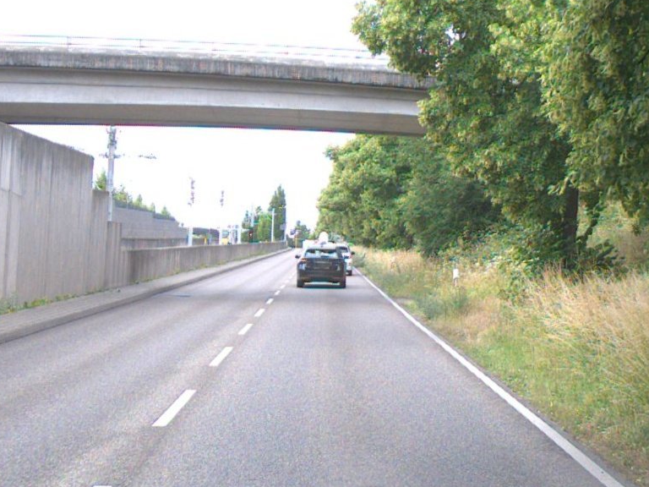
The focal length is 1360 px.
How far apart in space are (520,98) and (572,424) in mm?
10443

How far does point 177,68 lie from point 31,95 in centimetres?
416

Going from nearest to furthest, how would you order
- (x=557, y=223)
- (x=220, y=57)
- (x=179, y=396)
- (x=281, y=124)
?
(x=179, y=396) < (x=557, y=223) < (x=220, y=57) < (x=281, y=124)

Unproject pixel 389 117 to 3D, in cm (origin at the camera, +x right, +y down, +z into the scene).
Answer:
(186, -341, 3898)

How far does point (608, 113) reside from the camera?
11993 mm

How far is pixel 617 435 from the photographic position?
11.3 meters

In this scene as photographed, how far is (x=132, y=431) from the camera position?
11.6 metres

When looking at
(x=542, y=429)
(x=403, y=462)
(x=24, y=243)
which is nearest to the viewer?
(x=403, y=462)

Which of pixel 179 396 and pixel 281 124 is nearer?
pixel 179 396

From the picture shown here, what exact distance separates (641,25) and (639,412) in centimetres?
344

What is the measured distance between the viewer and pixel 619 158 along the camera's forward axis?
38.5ft

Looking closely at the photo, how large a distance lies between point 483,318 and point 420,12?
623cm

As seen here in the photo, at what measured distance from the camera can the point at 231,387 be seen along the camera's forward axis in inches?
598

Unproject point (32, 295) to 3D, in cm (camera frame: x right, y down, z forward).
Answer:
(-585, 99, 2756)

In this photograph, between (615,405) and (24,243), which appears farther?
(24,243)

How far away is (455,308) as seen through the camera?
94.6 feet

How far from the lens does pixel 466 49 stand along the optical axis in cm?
2340

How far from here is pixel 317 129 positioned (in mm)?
42039

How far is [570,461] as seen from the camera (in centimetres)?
1004

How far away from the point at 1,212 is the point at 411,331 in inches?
307

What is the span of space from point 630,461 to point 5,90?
3056cm

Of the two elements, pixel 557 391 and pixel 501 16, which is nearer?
pixel 557 391

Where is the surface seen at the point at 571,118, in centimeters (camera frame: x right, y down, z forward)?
(218, -105, 1200)
